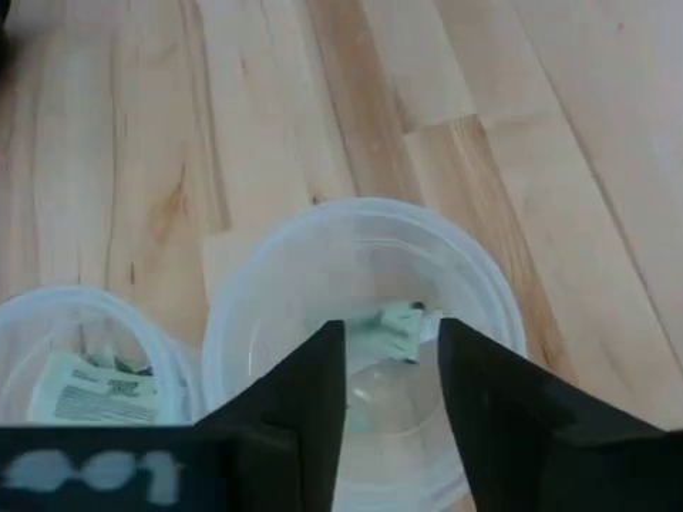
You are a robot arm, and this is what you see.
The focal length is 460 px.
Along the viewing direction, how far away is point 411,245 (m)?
0.162 m
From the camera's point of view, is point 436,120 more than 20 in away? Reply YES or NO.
NO
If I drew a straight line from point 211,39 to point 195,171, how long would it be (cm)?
10.1 cm
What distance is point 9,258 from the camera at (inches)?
11.6 in
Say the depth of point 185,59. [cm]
31.5 cm
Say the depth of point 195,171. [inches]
11.2 in
